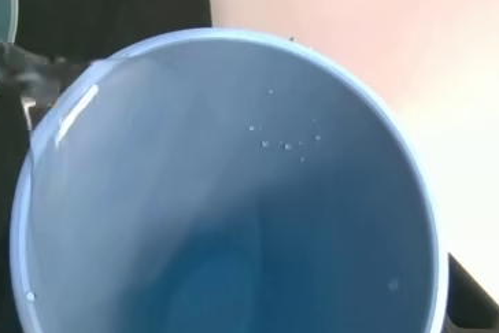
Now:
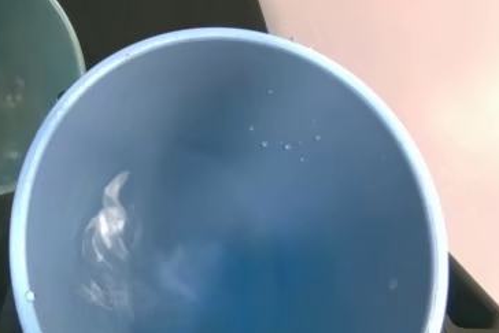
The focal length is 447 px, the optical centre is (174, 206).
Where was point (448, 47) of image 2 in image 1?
[378, 78]
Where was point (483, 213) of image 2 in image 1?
hidden
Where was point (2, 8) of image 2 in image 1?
out of view
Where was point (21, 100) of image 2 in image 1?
out of view
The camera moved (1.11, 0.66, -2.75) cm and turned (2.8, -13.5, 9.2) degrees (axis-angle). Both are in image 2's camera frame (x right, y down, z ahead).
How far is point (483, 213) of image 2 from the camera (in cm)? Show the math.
In image 1: hidden, so can't triangulate
Estimated depth ≈ 39.6 cm
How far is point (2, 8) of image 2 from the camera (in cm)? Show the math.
In image 1: out of view, so can't triangulate
Estimated depth ≈ 15.5 cm
